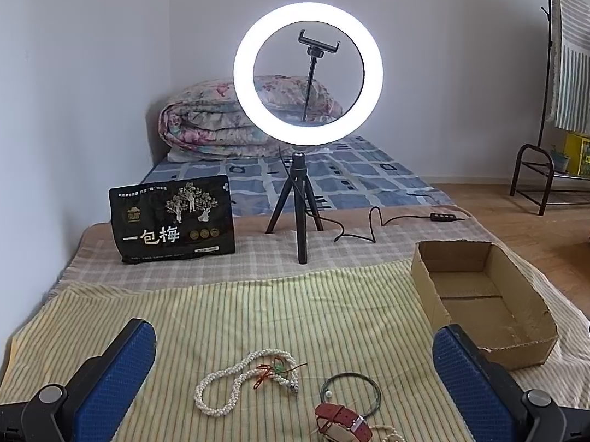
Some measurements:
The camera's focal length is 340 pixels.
Return the name of the smaller real object: the black snack bag seen at (172, 223) or the red-strapped watch. -> The red-strapped watch.
Judging by depth from the camera, is the black snack bag seen at (172, 223) farther or closer than the red-strapped watch? -> Farther.
Looking at the picture, would you say the red-strapped watch is left or right of the yellow striped cloth seen at (208, 310)? -> Right.
In this wrist photo, which way must the black snack bag seen at (172, 223) be shifted sideways to sit at the horizontal centre? -> Right.
Considering only the image's vertical axis, to reach the yellow striped cloth seen at (208, 310), which way does the red-strapped watch need to move? -> Up.
Up or down in the image: which way must the black snack bag seen at (172, 223) move to reach the yellow striped cloth seen at (208, 310)? -> Down.
would the red-strapped watch travel farther from the camera or closer to it on its way to the yellow striped cloth seen at (208, 310)? -> Farther.
